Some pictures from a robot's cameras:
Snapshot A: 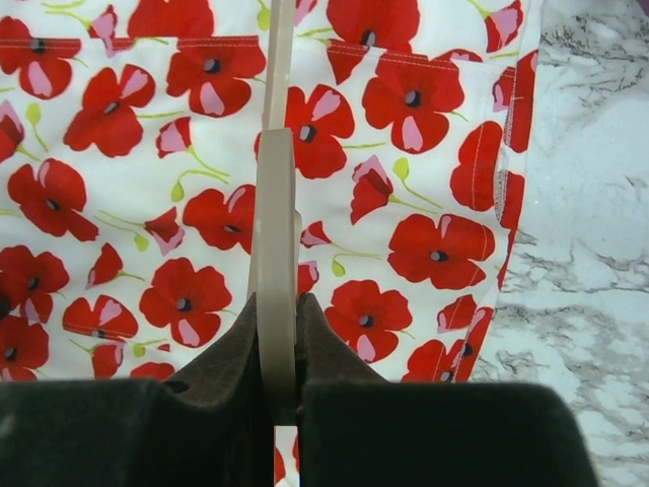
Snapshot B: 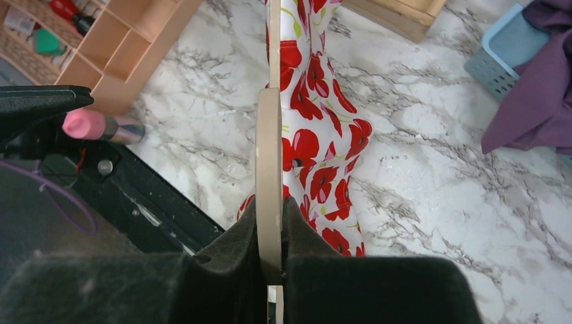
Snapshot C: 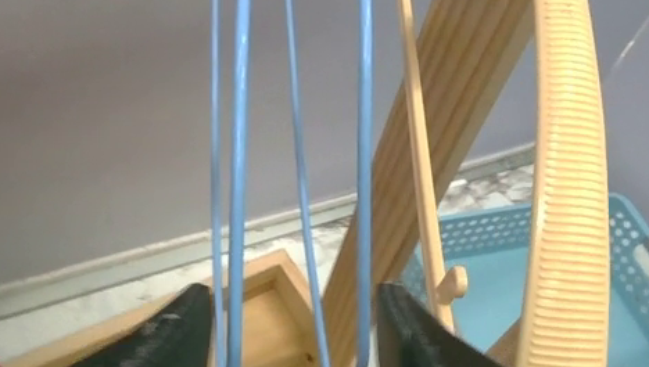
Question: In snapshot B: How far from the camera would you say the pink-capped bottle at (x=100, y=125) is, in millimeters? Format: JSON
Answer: {"estimate_mm": 423}

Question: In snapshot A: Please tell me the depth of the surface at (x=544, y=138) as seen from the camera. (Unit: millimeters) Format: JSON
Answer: {"estimate_mm": 274}

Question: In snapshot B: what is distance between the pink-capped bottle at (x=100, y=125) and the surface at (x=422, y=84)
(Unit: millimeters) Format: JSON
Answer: {"estimate_mm": 485}

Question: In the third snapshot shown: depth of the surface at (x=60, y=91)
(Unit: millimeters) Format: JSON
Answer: {"estimate_mm": 435}

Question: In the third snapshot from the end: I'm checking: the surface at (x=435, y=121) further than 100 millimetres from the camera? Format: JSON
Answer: {"estimate": true}

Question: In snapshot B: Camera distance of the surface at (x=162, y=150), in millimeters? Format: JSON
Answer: {"estimate_mm": 518}

